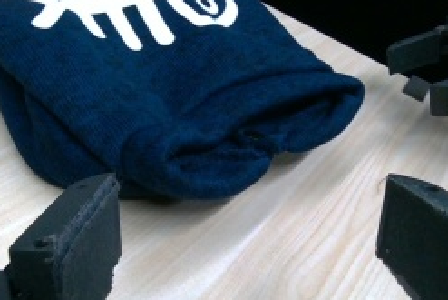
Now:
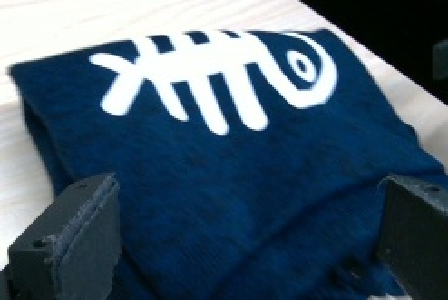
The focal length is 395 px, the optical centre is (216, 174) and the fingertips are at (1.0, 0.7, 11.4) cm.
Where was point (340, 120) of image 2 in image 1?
[237, 34]
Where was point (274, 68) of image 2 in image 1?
[180, 2]
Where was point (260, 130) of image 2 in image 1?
[169, 44]
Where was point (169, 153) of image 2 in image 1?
[90, 53]
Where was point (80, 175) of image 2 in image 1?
[16, 67]
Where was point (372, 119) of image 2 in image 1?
[269, 38]
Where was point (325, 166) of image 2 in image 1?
[224, 63]
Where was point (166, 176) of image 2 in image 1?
[88, 66]
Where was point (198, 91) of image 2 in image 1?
[115, 19]
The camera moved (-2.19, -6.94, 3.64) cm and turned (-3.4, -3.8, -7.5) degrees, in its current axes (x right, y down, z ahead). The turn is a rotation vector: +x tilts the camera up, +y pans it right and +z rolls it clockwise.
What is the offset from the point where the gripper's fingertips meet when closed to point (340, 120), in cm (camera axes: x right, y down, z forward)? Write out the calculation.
Match in image 1: (237, 34)
Lens distortion: small
With the camera's turn undone = (237, 34) rotated by (3.4, 3.8, 7.5) degrees = (284, 12)
Disparity in y = 12 - 120 = -108 px
Pixels from centre = 12 - 174 = -162 px
Depth = (focal length · move down - pixels from centre · move ahead) / disparity = (395 · (-6.94) - (-162) · 3.64) / (-108) = (-2741.3 - (-589.68)) / (-108) = -2151.62 / (-108) = 19.9 cm
Right of the camera = (x - centre x) · depth / focal length = (340 - 216) · 19.9 / 395 = 6.2 cm
Down from the camera = (y - centre y) · depth / focal length = (120 - 174) · 19.9 / 395 = -2.7 cm
From the fingertips = (right, down, depth) - fingertips = (6.2, -2.7, 19.9) - (1.0, 0.7, 11.4) = (5.2, -3.4, 8.5) cm
Would the fingertips close on that exact spot? no
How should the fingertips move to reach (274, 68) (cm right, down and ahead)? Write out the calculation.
Match in image 1: (180, 2)
Lens distortion: small
With the camera's turn undone = (180, 2) rotated by (3.4, 3.8, 7.5) degrees = (230, -28)
Disparity in y = -28 - 68 = -96 px
Pixels from centre = -28 - 174 = -202 px
Depth = (focal length · move down - pixels from centre · move ahead) / disparity = (395 · (-6.94) - (-202) · 3.64) / (-96) = (-2741.3 - (-735.28)) / (-96) = -2006.02 / (-96) = 20.9 cm
Right of the camera = (x - centre x) · depth / focal length = (274 - 216) · 20.9 / 395 = 3.1 cm
Down from the camera = (y - centre y) · depth / focal length = (68 - 174) · 20.9 / 395 = -5.6 cm
From the fingertips = (right, down, depth) - fingertips = (3.1, -5.6, 20.9) - (1.0, 0.7, 11.4) = (2.1, -6.3, 9.5) cm
Would the fingertips close on that exact spot? no
